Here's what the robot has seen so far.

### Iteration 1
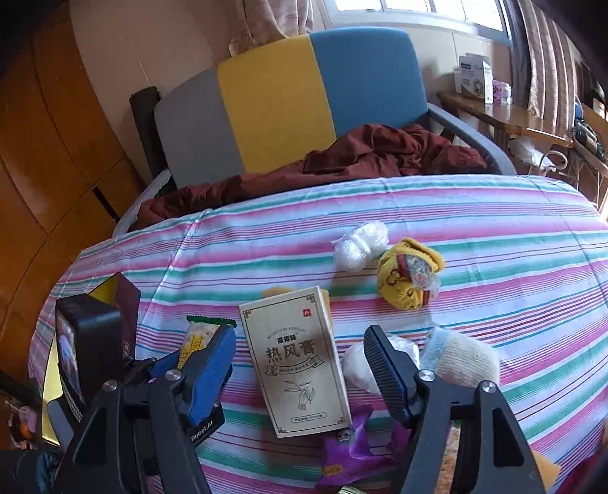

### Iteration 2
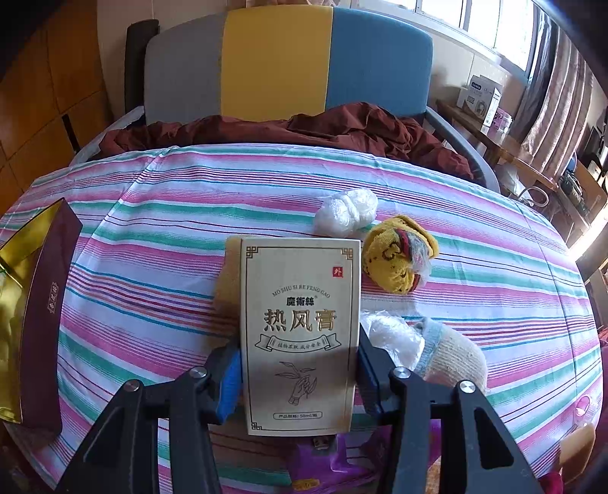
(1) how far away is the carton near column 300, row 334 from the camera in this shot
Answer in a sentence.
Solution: Looking through the camera, the carton near column 300, row 334 is about 93 mm away.
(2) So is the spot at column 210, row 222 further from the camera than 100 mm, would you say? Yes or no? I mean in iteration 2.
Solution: yes
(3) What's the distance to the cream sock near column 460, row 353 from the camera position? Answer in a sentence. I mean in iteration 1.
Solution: From the lens, the cream sock near column 460, row 353 is about 129 mm away.
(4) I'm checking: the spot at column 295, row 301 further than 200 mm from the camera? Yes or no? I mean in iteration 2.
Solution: no
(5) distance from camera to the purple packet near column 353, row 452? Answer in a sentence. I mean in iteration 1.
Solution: The camera sees the purple packet near column 353, row 452 at a depth of 111 mm.
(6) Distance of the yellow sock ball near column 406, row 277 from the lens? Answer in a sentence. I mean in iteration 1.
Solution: The depth of the yellow sock ball near column 406, row 277 is 173 mm.
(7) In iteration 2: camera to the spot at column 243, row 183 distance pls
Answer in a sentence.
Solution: The camera sees the spot at column 243, row 183 at a depth of 264 mm.
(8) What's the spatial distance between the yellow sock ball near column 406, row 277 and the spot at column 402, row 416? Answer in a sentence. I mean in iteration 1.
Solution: The yellow sock ball near column 406, row 277 and the spot at column 402, row 416 sit about 130 mm from each other.
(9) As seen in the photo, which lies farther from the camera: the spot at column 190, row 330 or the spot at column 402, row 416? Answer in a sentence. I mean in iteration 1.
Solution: Depth comparison of the spot at column 190, row 330 and the spot at column 402, row 416: the farther is the spot at column 190, row 330.
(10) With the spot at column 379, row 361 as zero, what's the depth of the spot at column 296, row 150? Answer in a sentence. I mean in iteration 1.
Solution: Along the optical axis, the spot at column 296, row 150 is offset behind the spot at column 379, row 361 by 717 mm.
